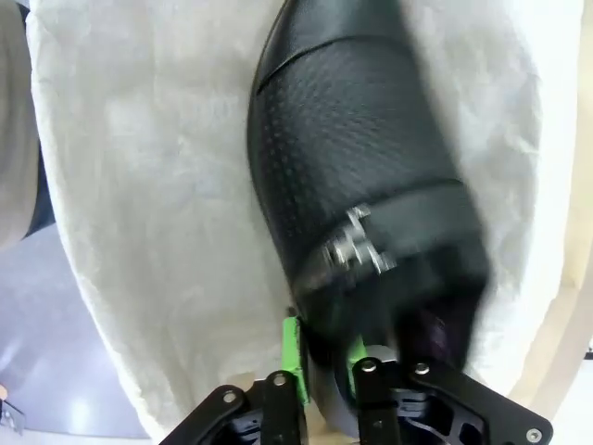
The shiny black leather shoe at (360, 158) is at a depth of 12.4 cm.
The estimated depth of the spot at (26, 356) from the camera is 120.6 cm.
The spot at (565, 303) is at a depth of 34.1 cm.
In camera coordinates, the spot at (221, 223) has a depth of 22.8 cm.
